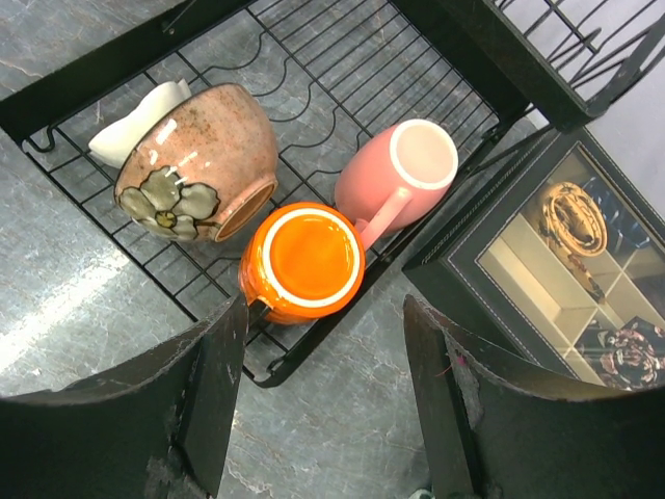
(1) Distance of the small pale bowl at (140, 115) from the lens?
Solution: 29.4 centimetres
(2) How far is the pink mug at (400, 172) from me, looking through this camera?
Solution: 29.8 centimetres
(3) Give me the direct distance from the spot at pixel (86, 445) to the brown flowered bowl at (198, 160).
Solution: 22.2 centimetres
